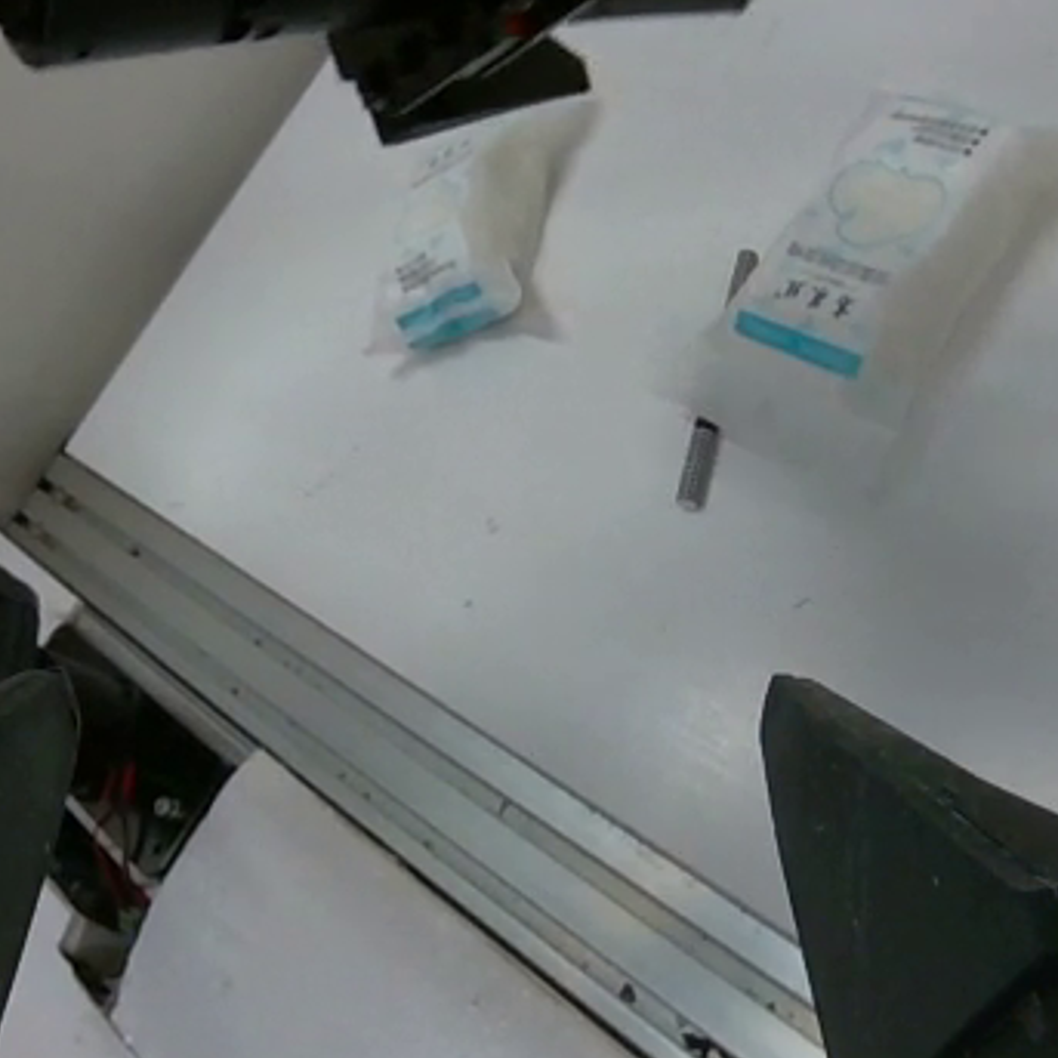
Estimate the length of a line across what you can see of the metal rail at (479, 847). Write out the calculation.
True span: about 6.6 cm
Edges: (444, 892), (540, 771)
Span in pixels = sqrt((540 - 444)^2 + (892 - 771)^2) = 154 px
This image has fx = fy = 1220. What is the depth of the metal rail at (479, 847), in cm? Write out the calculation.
Depth = focal length * true span / span in pixels = 1220 * 6.6 / 154 = 52.3 cm
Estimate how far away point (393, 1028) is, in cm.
48.4
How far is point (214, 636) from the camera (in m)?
0.668
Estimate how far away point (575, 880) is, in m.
0.478
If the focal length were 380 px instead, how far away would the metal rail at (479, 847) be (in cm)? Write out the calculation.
Depth = focal length * true span / span in pixels = 380 * 6.6 / 154 = 16.3 cm
